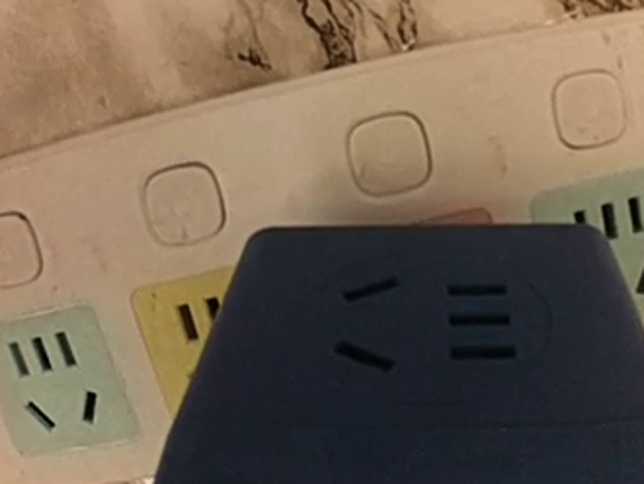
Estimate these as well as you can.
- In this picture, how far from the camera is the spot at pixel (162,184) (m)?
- about 0.130 m
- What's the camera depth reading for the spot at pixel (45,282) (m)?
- about 0.135 m
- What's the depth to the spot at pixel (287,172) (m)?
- about 0.129 m
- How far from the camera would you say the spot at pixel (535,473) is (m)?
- about 0.063 m
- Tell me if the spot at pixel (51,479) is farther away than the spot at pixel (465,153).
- yes
